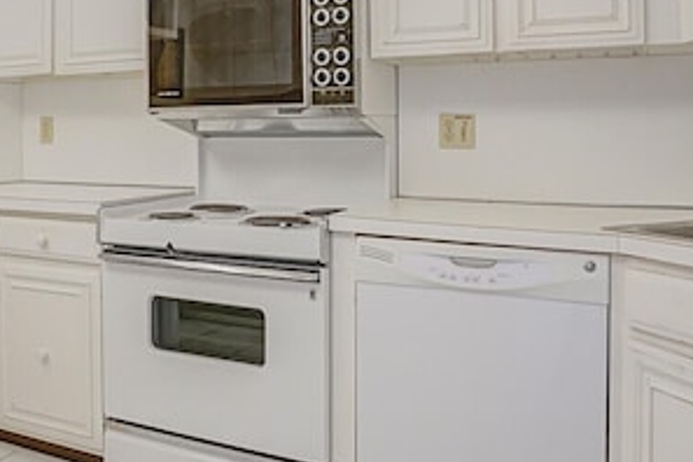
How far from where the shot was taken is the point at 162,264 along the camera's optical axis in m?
2.17

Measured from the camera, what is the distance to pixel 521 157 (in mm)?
2406

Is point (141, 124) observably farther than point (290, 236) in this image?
Yes

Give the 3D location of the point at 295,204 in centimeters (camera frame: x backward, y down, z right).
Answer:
(-258, -10, -20)

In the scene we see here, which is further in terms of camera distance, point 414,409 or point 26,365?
point 26,365

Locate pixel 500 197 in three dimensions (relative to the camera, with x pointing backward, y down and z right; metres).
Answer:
(-2.43, -0.12, 0.51)

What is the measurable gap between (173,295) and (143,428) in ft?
1.53

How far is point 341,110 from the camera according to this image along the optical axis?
2.17 m

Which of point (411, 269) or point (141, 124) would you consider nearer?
point (411, 269)

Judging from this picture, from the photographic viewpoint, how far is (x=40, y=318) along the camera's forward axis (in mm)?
2453

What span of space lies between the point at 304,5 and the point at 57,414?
1652mm

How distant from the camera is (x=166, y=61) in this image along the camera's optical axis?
2.37 metres

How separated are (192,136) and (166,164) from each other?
0.62ft

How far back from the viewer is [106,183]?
9.90 feet

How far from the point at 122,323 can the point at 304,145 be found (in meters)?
0.90

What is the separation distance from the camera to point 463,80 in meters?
2.44

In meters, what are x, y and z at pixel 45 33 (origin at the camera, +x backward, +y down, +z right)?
(-2.74, -0.82, -1.26)

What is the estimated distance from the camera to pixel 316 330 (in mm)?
2032

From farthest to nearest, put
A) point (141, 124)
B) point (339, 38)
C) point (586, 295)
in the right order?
point (141, 124) > point (339, 38) > point (586, 295)

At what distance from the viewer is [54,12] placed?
271 cm

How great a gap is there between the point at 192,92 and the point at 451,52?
87 centimetres

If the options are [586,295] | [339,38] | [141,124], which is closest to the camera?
[586,295]

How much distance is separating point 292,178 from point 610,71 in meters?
1.12
